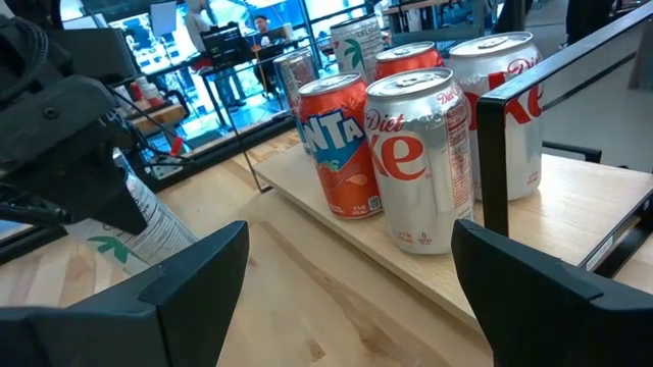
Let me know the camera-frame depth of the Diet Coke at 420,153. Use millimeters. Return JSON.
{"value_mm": 204}

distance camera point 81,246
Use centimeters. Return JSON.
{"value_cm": 54}

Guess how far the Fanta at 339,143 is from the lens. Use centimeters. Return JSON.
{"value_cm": 27}

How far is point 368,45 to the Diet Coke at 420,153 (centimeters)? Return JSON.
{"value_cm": 22}

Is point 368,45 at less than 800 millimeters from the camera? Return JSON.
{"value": true}

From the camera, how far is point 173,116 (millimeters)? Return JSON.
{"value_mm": 1637}

